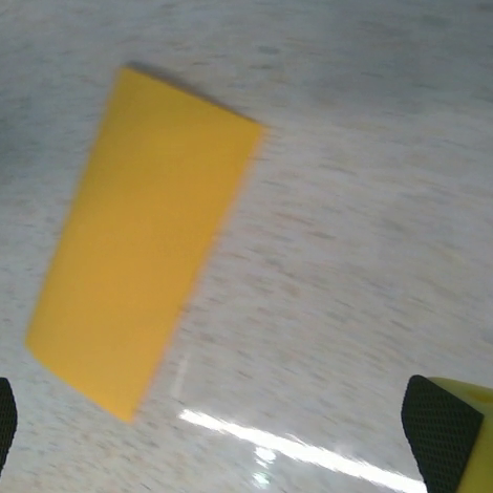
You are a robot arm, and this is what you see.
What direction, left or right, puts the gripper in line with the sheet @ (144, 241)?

left

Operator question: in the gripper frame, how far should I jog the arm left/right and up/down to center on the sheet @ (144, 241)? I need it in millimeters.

36 left; 32 down

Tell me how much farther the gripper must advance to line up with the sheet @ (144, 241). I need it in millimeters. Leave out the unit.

149

